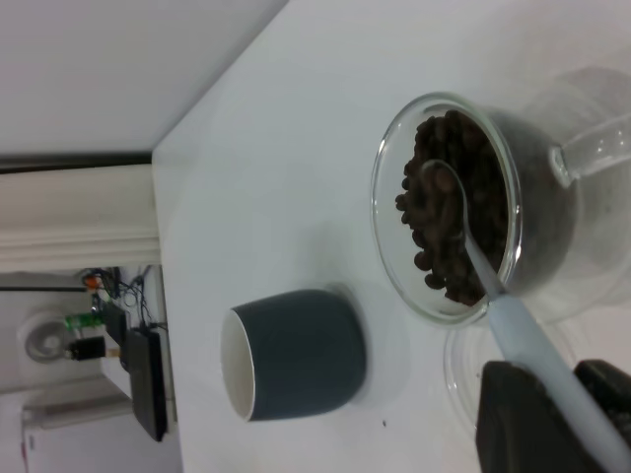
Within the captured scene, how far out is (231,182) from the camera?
65.6cm

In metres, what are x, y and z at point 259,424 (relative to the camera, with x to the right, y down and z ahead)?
(-0.054, 0.195, 0.645)

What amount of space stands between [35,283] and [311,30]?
1700mm

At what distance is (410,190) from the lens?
251 millimetres

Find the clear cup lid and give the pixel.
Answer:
(460, 370)

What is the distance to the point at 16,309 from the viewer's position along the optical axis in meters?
2.789

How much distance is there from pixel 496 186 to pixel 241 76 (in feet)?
1.423

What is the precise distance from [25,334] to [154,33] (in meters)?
2.558

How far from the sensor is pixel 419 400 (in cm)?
37.6

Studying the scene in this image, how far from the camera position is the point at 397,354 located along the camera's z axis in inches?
15.48

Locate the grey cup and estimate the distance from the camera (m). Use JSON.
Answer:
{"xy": [296, 355], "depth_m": 0.398}

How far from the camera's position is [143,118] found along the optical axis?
0.806 m

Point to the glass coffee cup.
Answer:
[531,196]

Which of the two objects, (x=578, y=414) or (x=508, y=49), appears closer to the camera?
(x=578, y=414)

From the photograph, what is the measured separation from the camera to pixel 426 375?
36.7 centimetres

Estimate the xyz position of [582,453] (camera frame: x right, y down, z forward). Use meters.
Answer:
(0.040, 0.031, 0.089)

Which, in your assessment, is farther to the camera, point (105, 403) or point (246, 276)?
point (105, 403)

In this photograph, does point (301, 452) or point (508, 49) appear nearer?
point (508, 49)

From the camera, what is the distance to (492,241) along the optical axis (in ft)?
0.734

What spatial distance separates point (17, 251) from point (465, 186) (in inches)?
34.09
